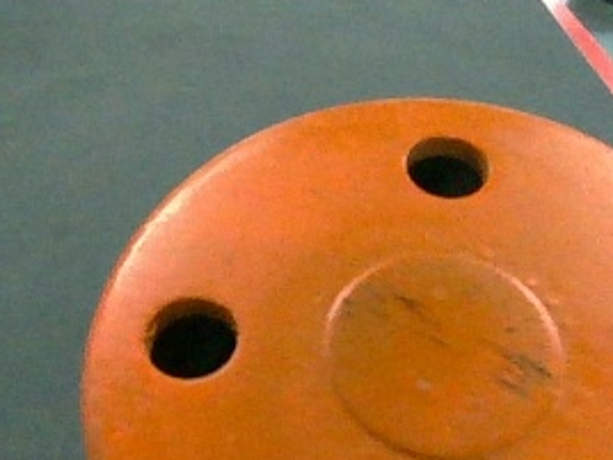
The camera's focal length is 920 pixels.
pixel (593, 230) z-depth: 6.8 cm
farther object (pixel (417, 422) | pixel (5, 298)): Pixel (5, 298)
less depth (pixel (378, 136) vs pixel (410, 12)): Pixel (378, 136)
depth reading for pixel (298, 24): 104.2 cm
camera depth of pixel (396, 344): 6.4 cm
